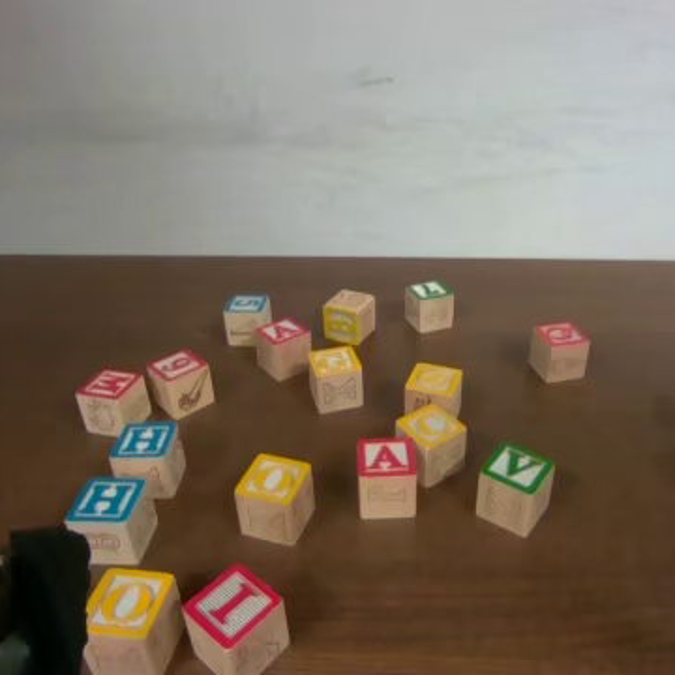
the cube at (276,490) real width ... 4.3 centimeters.
the yellow corner block at (130,593) to the cube at (276,490) dist ... 7.8 centimeters.
farther object (the yellow corner block at (130,593) | the cube at (276,490)) ... The cube.
